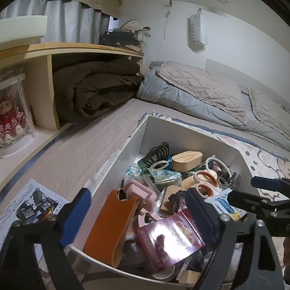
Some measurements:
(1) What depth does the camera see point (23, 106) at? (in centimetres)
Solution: 26.5 centimetres
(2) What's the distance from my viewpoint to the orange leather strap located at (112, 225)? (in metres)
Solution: 0.144 metres
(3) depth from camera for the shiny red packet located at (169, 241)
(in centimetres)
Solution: 11.5 centimetres
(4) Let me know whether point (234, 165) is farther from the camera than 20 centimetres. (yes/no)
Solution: yes
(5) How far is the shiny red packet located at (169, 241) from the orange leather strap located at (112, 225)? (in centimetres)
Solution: 7.3 centimetres
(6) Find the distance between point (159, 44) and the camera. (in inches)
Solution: 38.8 inches
